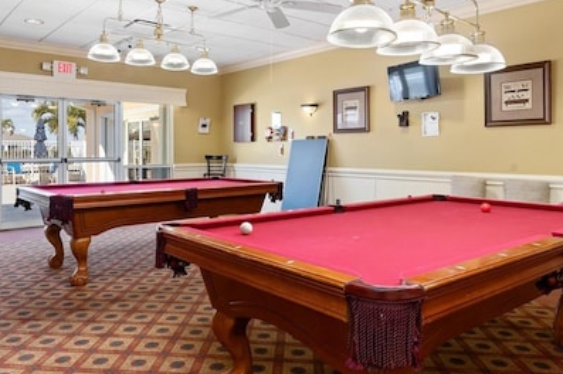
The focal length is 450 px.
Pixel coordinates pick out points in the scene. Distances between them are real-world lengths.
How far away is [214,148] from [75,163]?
2.48 metres

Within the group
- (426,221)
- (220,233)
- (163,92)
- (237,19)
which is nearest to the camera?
(220,233)

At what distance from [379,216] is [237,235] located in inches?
46.0

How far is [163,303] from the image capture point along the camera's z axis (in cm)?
350

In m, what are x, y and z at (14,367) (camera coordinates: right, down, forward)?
(-1.44, 0.97, 2.46)

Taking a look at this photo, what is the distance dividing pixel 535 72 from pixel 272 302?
382 centimetres

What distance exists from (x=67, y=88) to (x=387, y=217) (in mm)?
5570

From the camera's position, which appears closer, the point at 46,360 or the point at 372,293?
the point at 372,293

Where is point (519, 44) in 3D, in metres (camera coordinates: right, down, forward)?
(2.35, -1.42, 4.49)

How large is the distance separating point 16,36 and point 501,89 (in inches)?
238

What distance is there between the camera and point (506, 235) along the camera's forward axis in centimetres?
238

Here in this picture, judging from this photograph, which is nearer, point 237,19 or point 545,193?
point 545,193

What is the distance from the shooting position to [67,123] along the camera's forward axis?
673 centimetres

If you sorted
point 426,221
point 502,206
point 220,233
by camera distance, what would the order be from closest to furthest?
point 220,233, point 426,221, point 502,206

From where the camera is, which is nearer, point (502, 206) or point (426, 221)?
point (426, 221)

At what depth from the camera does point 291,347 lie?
2.81 metres

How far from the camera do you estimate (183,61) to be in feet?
14.0

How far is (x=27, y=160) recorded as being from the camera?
642 centimetres

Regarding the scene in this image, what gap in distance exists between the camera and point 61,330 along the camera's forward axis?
296 centimetres

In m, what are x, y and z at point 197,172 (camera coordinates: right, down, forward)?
(-1.54, -0.29, 8.23)

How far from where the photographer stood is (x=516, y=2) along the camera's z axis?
14.6 feet

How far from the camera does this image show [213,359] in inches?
104

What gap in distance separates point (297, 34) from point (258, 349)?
4.34m
